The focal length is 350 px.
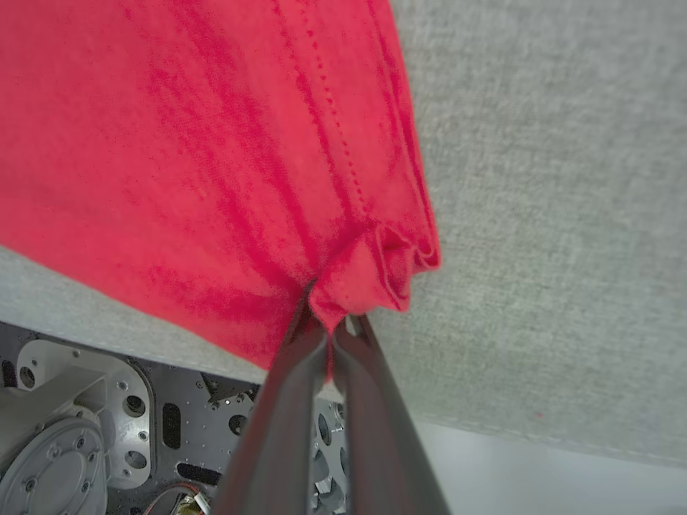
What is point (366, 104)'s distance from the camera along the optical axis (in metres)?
0.075

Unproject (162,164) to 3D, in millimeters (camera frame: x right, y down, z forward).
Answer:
(-46, -24, 86)

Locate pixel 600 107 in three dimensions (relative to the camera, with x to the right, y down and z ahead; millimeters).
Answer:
(51, -30, 73)

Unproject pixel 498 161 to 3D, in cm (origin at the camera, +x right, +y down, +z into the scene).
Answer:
(3.3, -2.1, 7.8)

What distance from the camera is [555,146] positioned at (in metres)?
0.076

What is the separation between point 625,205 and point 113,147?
12.2 centimetres

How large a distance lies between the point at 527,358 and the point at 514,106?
0.063 metres

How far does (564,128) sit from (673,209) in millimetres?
30

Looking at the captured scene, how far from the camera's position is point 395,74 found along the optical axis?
7.2 centimetres

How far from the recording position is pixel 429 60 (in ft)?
0.242

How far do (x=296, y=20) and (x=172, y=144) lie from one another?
1.59 inches

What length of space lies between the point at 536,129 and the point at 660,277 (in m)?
0.046

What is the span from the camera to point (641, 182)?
0.077 meters

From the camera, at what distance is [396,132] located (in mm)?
76

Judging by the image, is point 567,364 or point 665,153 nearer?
point 665,153

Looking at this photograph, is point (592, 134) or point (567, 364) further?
point (567, 364)

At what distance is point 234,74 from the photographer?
0.243ft

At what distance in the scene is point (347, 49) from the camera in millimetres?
71

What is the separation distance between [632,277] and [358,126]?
0.072m

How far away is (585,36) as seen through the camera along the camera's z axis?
6.8cm
